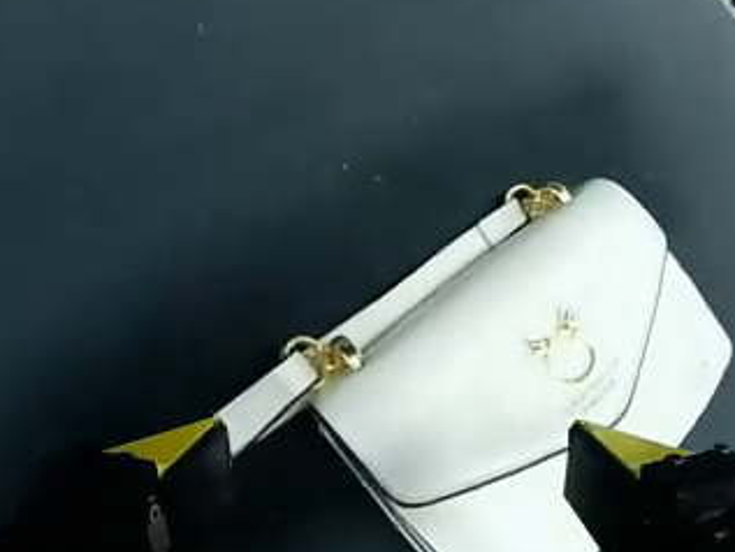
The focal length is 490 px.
Q1. what depth is the point at (450, 353) at
Use m. Format: JSON
A1. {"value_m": 0.193}

Q2. Estimate the camera's range to the gold clasp @ (562, 353). Use m. Format: JSON
A2. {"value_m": 0.200}

Q3. What's the range from the camera to the point at (367, 195)? Use m. Format: JSON
A3. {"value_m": 0.255}

